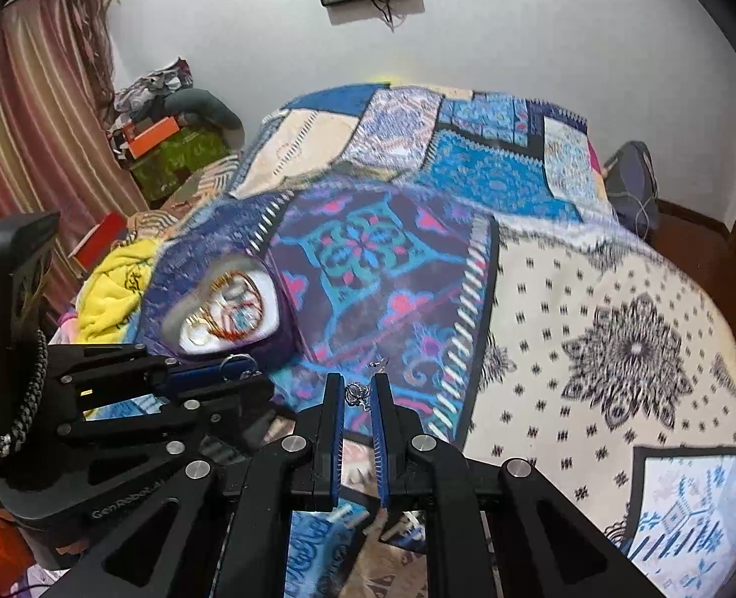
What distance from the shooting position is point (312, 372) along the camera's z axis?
20.2 cm

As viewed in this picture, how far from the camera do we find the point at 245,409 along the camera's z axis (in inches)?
5.34

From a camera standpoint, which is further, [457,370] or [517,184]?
[517,184]

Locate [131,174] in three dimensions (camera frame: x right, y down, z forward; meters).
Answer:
(-1.396, -0.764, 1.325)

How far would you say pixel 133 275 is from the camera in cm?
45.6

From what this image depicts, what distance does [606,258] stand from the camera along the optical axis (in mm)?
208

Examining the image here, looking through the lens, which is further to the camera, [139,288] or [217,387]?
[139,288]

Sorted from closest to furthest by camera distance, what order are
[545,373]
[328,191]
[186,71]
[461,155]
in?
[545,373], [328,191], [461,155], [186,71]

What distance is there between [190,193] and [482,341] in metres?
1.168

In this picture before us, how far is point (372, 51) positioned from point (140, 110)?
1.208 metres

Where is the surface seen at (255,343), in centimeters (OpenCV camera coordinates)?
(-7.4, 2.9, 19.2)

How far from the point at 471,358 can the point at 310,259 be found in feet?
0.492

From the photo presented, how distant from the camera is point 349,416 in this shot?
6.96 inches

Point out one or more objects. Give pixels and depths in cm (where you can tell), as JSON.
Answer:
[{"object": "yellow blanket", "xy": [112, 283], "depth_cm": 44.0}, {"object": "small silver earring", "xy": [357, 395]}]

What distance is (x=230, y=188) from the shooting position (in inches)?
21.09

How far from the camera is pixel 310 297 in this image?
0.774 feet

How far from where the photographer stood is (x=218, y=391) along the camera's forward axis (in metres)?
0.129

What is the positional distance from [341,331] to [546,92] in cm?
142.9
